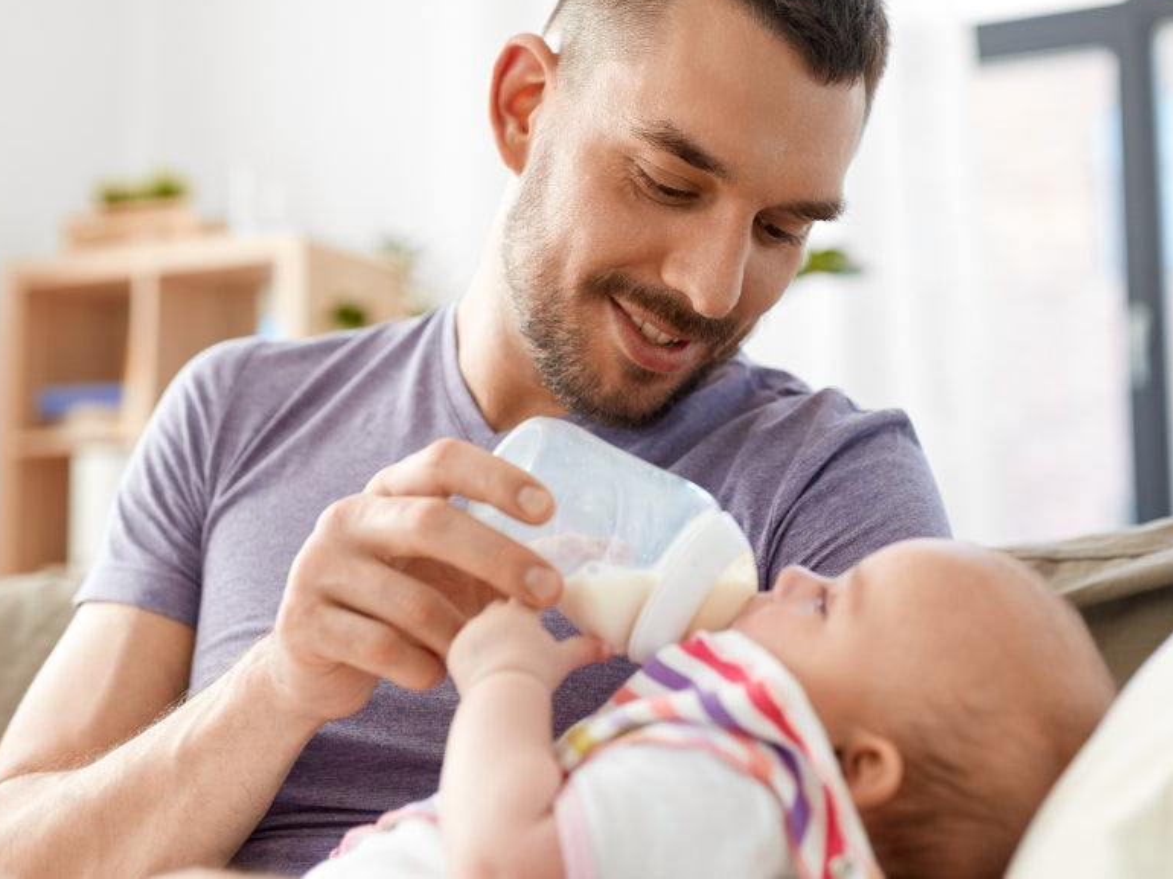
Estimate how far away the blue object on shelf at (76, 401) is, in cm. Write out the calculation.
Edges: (33, 405), (121, 398)
Real size ≈ 23.0 cm
Size in the image = √((121 − 33)² + (405 − 398)²) = 88 px
Focal length ≈ 1340 px
Distance = focal length × real size / size in the image = 1340 × 23.0 / 88 = 350.2 cm
